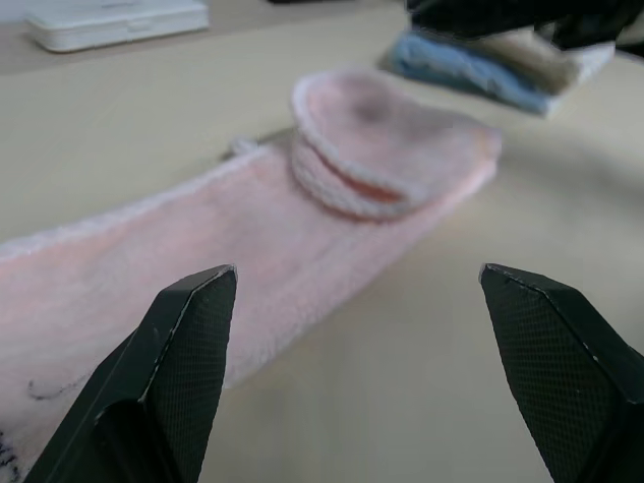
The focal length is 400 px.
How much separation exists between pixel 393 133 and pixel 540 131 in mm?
150

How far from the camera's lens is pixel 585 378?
6.3cm

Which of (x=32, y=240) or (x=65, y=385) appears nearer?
(x=65, y=385)

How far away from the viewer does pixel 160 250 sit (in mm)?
192

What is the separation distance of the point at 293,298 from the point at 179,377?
11.7 cm

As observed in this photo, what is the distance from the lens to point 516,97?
374 millimetres

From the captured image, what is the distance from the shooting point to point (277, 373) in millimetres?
153

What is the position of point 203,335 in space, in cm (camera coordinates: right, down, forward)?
(-2.3, 1.8, 7.8)

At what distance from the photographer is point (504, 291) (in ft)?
0.299

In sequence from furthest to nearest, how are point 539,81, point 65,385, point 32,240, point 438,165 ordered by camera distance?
point 539,81, point 438,165, point 32,240, point 65,385

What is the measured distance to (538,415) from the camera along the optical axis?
7.6 centimetres

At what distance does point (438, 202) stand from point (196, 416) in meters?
0.198

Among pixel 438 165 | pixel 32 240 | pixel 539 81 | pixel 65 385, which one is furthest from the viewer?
pixel 539 81

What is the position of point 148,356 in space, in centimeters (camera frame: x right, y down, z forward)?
(-2.7, 1.8, 6.2)

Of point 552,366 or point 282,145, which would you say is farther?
point 282,145

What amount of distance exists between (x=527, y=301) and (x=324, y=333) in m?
0.101

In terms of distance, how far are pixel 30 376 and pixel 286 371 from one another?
0.092 m

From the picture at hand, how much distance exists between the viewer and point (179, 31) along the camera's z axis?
0.484 metres

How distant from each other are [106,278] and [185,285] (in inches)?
4.55

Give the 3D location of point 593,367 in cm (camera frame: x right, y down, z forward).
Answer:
(4.2, 1.9, 6.1)

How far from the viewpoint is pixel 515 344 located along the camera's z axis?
8.6 centimetres

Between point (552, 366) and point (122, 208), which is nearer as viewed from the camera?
point (552, 366)

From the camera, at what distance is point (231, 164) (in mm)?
247
